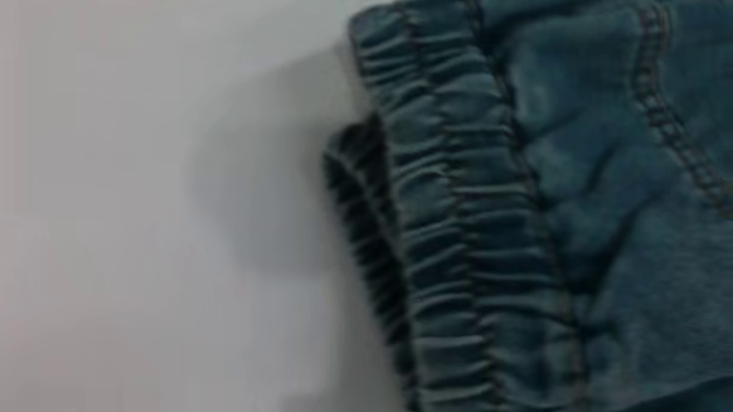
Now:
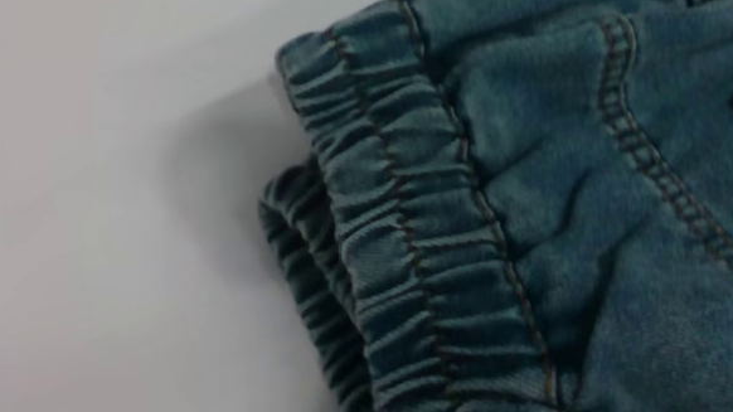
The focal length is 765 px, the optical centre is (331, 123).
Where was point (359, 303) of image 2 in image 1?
[404, 233]
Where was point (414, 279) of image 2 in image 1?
[454, 217]
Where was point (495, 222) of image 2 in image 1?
[529, 178]
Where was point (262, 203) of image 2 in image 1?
[326, 154]
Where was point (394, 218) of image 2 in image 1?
[440, 167]
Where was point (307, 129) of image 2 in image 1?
[371, 87]
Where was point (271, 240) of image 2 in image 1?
[331, 187]
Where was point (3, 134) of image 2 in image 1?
[102, 80]
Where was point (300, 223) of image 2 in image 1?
[359, 172]
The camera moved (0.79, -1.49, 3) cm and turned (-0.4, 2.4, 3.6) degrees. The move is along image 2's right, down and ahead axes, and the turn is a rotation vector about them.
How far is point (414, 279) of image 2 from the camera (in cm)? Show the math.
Same point in image 1: (454, 217)
Lens distortion: small
Without the rotation = (454, 217) rotated by (0.4, -2.4, -3.6) degrees = (427, 204)
Shift in y = 204 - 279 = -75 px
Pixels from centre = 204 - 123 = 81 px
Depth = (focal length × move down - pixels from centre × move ahead) / shift = (765 × (-1.49) - 81 × 3) / (-75) = (-1139.85 - 243) / (-75) = -1382.85 / (-75) = 18.4 cm
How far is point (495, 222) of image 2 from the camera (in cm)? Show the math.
Same point in image 1: (529, 178)
Lens distortion: small
Without the rotation = (529, 178) rotated by (0.4, -2.4, -3.6) degrees = (498, 161)
Shift in y = 161 - 222 = -61 px
Pixels from centre = 161 - 123 = 38 px
Depth = (focal length × move down - pixels from centre × move ahead) / shift = (765 × (-1.49) - 38 × 3) / (-61) = (-1139.85 - 114) / (-61) = -1253.85 / (-61) = 20.6 cm
